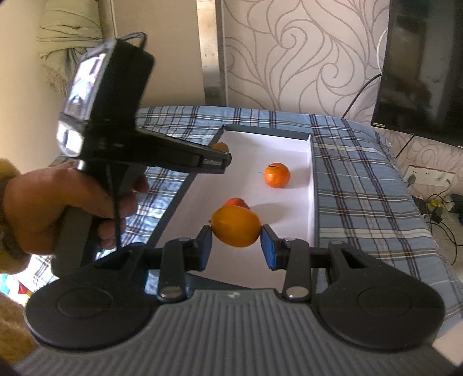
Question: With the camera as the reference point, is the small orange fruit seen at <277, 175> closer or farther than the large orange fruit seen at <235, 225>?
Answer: Farther

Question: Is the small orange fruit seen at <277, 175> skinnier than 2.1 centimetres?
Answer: Nope

